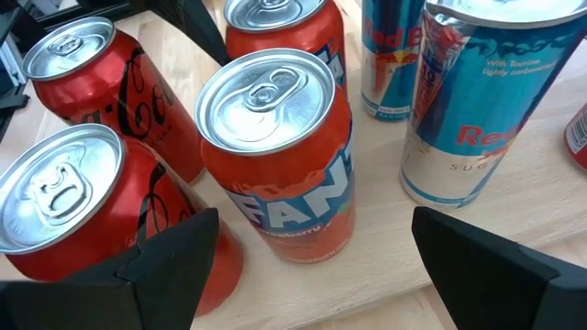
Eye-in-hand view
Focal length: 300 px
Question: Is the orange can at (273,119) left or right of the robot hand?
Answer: left

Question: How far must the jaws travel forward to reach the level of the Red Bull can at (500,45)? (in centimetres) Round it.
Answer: 1 centimeter

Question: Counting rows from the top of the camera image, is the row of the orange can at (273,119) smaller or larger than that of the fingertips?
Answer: smaller

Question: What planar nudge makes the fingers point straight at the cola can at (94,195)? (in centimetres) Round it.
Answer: left: 8 centimeters, up: 1 centimeter

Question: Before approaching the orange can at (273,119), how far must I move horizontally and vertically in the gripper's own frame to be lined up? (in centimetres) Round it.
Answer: left: 2 centimeters, up: 3 centimeters

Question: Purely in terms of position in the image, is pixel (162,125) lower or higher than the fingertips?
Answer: higher

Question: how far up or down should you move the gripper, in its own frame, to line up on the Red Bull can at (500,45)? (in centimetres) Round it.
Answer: up: 6 centimeters

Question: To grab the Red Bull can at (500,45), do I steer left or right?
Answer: right

